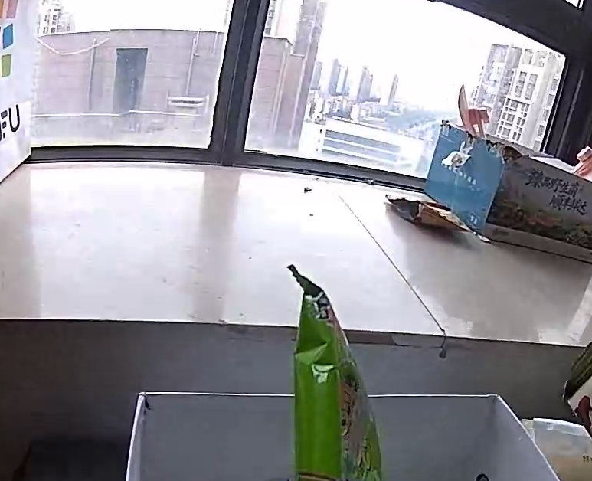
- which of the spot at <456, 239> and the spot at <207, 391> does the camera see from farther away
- The spot at <456, 239>.
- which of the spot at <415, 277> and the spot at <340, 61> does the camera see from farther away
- The spot at <340, 61>.
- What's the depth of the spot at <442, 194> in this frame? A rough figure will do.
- 86 cm.
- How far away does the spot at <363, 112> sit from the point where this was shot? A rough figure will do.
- 92 cm.
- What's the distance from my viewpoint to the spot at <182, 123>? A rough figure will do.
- 87 cm.
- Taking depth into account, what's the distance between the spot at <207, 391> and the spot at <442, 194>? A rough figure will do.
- 63 cm.
